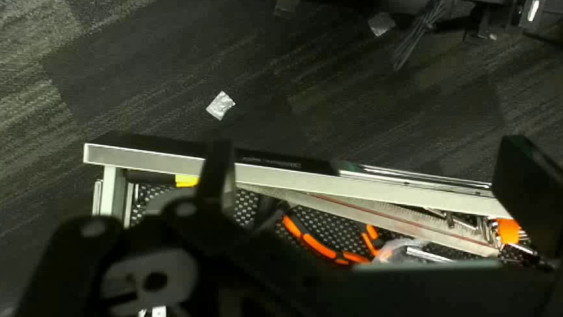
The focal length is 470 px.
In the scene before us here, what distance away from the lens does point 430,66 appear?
1.49 meters

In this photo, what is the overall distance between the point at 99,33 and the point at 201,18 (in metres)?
0.31

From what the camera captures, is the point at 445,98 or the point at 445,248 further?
the point at 445,98

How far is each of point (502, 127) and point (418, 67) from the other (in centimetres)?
34.2

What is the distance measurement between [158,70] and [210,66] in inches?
6.28

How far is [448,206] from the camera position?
0.44 metres

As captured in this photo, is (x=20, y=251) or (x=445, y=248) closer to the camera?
(x=445, y=248)

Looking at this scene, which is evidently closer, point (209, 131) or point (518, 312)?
point (518, 312)

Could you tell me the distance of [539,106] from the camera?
150.4 centimetres

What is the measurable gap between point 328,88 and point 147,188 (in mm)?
1074

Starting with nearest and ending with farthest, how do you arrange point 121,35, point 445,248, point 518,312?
point 518,312 → point 445,248 → point 121,35

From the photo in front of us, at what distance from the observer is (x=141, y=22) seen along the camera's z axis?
145.4 centimetres

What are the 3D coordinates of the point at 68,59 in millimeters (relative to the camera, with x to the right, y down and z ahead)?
(-652, -303, 1466)

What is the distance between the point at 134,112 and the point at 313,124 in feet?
1.85

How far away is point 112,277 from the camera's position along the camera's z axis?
0.313 ft

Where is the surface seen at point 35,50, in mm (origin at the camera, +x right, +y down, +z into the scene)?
(-747, -329, 1462)

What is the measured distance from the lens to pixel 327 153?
1542mm

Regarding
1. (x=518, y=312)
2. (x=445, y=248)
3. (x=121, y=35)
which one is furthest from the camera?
(x=121, y=35)

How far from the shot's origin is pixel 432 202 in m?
0.44

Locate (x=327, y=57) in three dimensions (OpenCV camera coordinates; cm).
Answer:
(14.5, -31.7, 148.1)

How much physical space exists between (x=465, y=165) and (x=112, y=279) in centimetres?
158.9

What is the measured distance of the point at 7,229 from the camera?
60.74 inches

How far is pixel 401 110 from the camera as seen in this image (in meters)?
1.51
